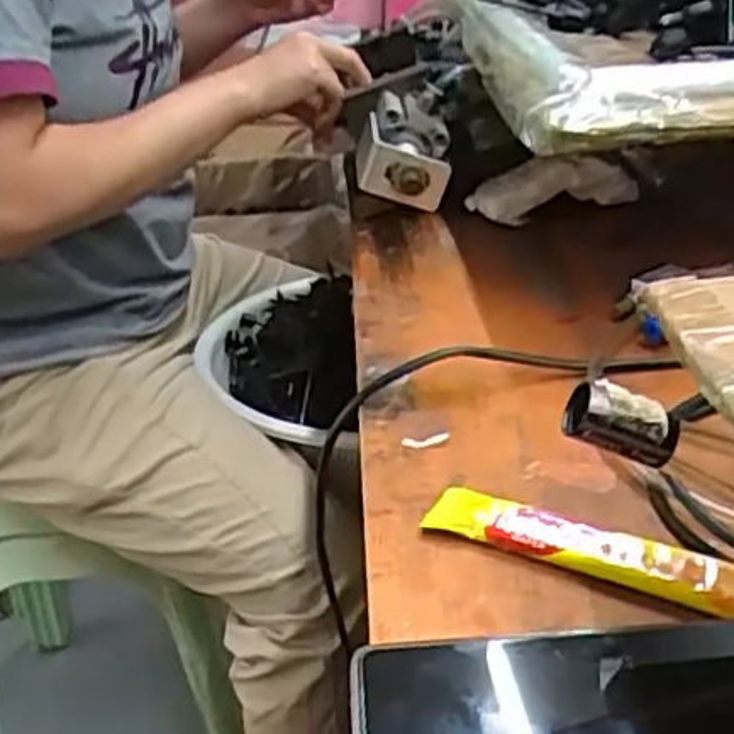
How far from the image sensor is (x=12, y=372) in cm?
86.2

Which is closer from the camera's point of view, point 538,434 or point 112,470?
point 538,434

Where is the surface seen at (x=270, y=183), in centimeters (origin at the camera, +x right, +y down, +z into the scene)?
(-18.5, -35.1, 191.1)

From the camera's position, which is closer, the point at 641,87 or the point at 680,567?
the point at 680,567

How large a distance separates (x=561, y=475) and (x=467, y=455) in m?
0.050

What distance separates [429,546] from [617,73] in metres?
0.303

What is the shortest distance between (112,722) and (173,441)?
0.735 metres

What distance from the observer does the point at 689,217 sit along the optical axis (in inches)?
30.77

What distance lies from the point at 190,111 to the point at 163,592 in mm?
493

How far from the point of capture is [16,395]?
858mm

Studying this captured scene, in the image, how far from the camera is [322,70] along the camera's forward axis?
2.766ft

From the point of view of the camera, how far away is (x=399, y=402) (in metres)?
0.550

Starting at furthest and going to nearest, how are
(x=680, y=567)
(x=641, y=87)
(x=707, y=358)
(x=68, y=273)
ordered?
(x=68, y=273) → (x=641, y=87) → (x=680, y=567) → (x=707, y=358)

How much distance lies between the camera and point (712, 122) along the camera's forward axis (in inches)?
21.58

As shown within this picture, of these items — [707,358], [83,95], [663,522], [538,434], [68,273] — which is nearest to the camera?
[707,358]

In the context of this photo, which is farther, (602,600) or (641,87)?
(641,87)

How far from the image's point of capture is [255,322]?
1.090 m

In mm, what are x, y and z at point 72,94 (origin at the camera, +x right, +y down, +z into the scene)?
(-226, -209, 768)

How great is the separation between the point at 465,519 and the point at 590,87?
10.52 inches

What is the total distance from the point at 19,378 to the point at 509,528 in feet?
1.862

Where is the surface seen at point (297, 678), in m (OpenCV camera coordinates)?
(-0.059, 0.264, 0.834)

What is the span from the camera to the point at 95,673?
4.685 feet

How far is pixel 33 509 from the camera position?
0.889 meters
